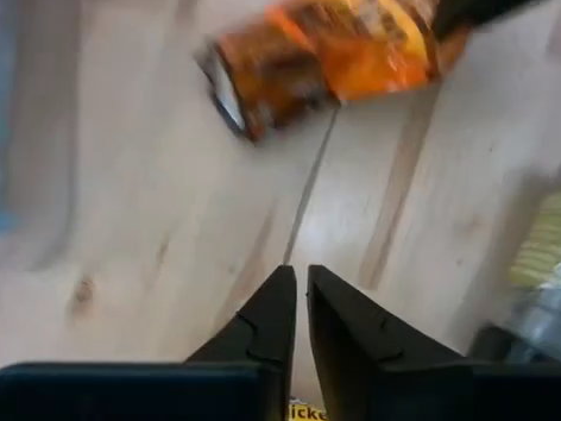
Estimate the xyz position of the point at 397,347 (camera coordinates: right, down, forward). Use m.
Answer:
(0.019, 0.022, 0.062)

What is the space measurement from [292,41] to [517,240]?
0.14m

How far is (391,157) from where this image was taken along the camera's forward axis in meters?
0.18

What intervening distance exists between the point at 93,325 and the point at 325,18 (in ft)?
0.53

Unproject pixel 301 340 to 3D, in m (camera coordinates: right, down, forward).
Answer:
(0.009, 0.059, 0.175)

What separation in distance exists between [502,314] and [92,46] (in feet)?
0.70

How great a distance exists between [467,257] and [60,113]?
0.653ft

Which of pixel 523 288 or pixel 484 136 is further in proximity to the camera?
pixel 484 136

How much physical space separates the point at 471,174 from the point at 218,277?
128mm

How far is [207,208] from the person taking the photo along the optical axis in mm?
174

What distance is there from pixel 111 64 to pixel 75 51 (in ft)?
0.06

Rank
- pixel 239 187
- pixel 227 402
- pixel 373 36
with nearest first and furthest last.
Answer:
pixel 227 402
pixel 373 36
pixel 239 187

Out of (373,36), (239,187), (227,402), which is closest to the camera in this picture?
(227,402)

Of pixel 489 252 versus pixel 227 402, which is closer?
pixel 227 402

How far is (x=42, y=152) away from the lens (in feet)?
0.55

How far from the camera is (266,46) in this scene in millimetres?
146

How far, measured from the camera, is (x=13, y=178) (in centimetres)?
16.7

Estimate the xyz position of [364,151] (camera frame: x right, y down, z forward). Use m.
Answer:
(0.039, -0.027, 0.181)

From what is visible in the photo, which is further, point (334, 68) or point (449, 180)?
point (449, 180)

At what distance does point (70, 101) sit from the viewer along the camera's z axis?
17.0 centimetres

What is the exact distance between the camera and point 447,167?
0.18 meters

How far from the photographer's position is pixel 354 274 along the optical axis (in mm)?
178

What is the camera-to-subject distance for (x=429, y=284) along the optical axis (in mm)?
181
